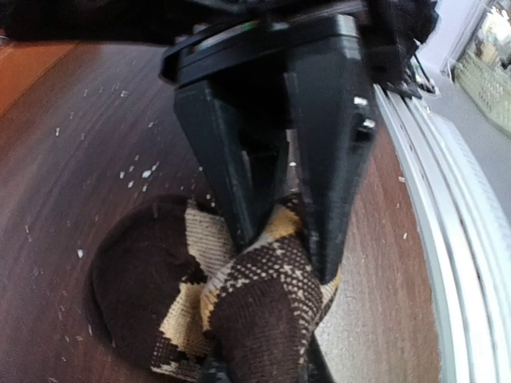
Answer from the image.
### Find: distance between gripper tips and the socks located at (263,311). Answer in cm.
3.3 cm

